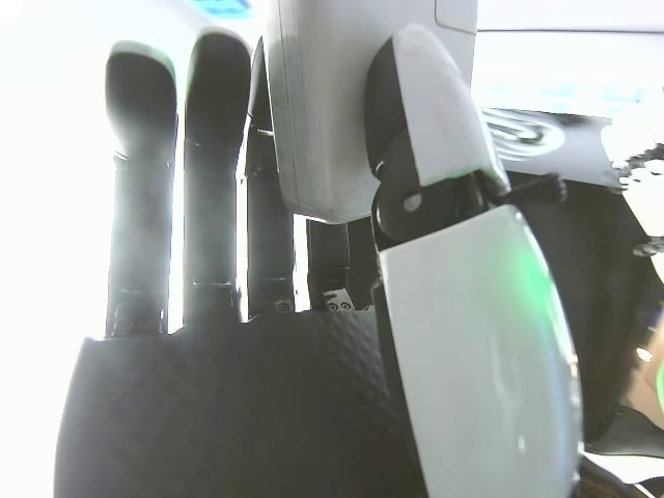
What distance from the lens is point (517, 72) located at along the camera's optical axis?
0.242 m

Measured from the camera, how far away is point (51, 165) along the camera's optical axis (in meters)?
0.317

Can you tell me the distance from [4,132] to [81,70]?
9.2 cm

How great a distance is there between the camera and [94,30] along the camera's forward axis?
1.022 ft

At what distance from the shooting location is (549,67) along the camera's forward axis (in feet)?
0.749

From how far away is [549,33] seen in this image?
0.759 ft

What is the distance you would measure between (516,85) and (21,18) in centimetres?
43.2

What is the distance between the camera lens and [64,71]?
30.5 cm

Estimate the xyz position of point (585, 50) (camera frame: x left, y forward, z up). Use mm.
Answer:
(-174, 218, 145)

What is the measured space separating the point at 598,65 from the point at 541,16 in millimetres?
53

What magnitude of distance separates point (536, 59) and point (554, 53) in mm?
12

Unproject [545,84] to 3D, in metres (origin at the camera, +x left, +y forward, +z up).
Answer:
(-0.159, 0.241, 0.132)

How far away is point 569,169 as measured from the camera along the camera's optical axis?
570 millimetres

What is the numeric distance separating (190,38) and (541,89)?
37.3 cm

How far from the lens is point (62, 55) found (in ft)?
0.986

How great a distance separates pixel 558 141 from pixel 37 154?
1.808 feet

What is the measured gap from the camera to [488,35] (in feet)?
0.831

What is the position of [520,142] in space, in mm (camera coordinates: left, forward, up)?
(-221, 386, 138)
